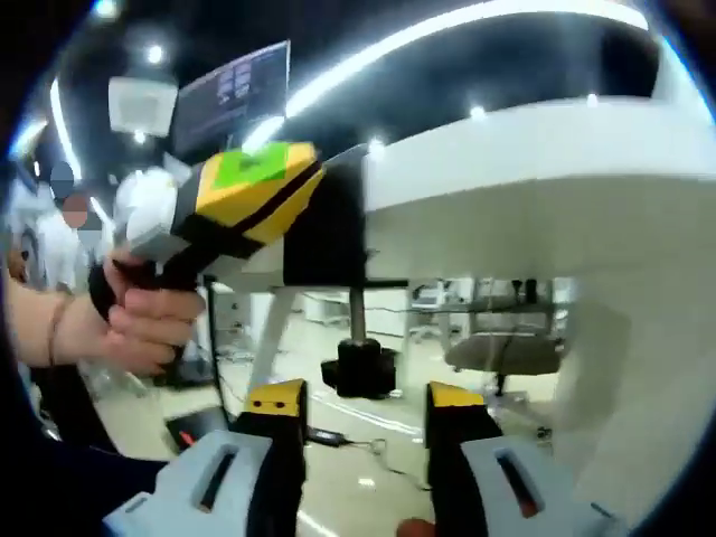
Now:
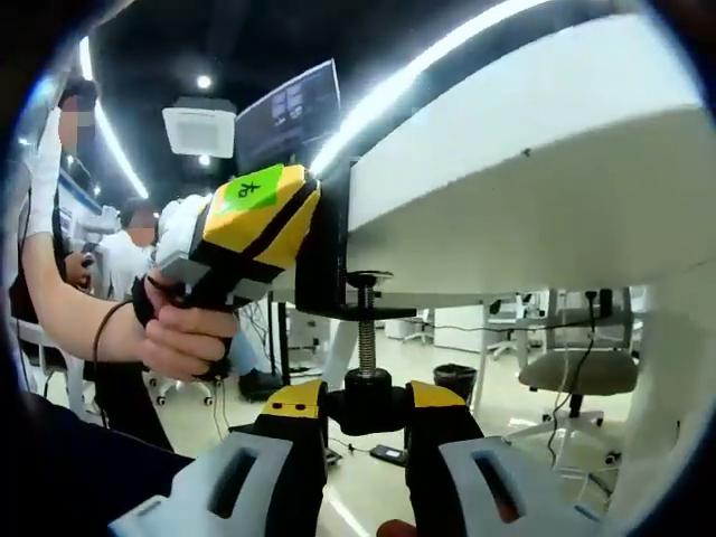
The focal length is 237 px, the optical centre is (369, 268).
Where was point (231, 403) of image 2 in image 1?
[163, 394]
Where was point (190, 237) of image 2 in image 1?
[172, 212]
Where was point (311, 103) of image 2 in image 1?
[260, 83]
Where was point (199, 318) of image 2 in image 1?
[168, 300]
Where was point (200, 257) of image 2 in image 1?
[183, 233]
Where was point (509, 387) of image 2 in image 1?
[433, 368]
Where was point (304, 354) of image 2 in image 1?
[227, 337]
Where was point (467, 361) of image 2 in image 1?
[389, 346]
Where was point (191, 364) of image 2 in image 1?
[158, 352]
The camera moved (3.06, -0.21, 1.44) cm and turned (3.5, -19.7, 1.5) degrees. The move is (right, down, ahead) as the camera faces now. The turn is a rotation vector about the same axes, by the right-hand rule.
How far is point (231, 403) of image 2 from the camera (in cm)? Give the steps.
In image 1: (163, 394)
Lens distortion: too large to triangulate
Depth ≈ 110.7 cm
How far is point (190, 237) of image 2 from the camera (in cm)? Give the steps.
In image 1: (172, 212)
Lens distortion: too large to triangulate
Depth ≈ 9.0 cm
